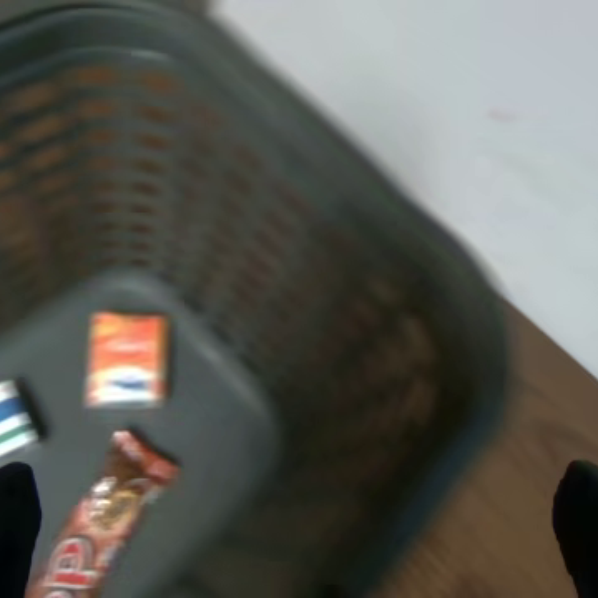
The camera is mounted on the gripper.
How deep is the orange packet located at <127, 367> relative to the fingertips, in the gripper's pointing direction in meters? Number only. 0.286
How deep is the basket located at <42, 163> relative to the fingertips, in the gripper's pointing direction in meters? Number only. 0.261
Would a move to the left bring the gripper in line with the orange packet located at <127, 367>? yes
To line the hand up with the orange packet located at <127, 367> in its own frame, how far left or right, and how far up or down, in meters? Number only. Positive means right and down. -0.133, 0.163
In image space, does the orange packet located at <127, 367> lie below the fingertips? no
